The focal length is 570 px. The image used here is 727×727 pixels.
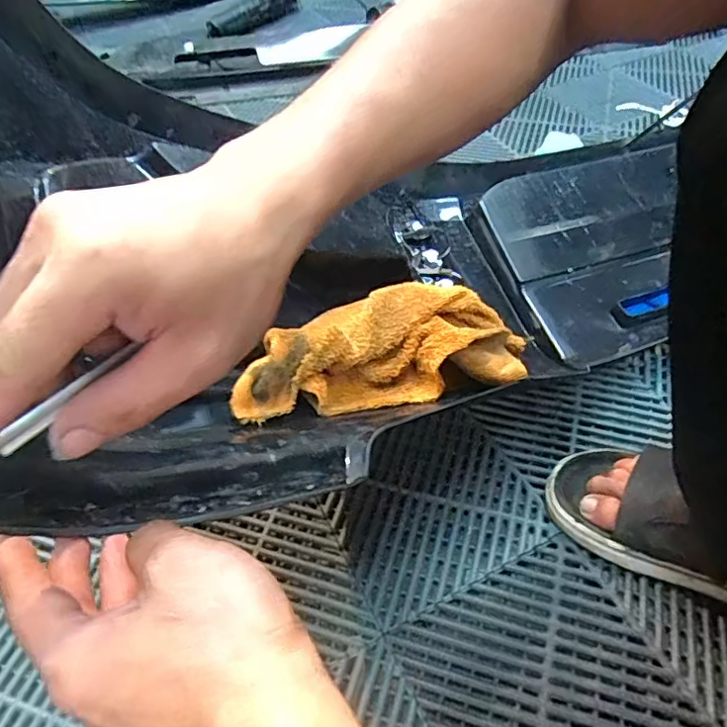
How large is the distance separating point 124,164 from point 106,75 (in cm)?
11.5

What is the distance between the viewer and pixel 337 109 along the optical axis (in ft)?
0.851

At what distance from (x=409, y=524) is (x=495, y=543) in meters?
0.085

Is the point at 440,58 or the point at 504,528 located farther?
the point at 504,528

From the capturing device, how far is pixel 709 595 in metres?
0.506

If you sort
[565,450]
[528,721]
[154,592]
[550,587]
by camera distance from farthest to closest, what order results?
[565,450], [550,587], [528,721], [154,592]

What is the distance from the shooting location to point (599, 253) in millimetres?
761

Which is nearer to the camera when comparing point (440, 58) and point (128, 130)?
point (440, 58)

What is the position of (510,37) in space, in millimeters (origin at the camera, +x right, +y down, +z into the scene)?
(75, -166, 287)

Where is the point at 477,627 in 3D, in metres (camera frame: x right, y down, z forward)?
(0.102, 0.235, 0.508)

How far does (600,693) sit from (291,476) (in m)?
0.322

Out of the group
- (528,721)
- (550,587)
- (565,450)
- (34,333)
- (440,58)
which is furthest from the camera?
(565,450)

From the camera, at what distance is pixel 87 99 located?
0.536m

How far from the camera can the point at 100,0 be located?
1482 mm

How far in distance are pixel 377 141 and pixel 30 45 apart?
0.408 metres

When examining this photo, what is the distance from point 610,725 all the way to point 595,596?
0.100m

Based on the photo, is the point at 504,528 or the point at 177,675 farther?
the point at 504,528

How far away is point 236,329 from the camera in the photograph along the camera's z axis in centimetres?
21.8

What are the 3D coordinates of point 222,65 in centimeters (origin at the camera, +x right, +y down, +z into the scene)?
(-31.4, -66.4, 127.4)

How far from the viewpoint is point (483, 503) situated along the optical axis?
0.586 meters

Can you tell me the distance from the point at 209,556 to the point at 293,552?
14.48 inches

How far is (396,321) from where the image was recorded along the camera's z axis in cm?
53.1

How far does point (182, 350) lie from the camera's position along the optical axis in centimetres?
20.9
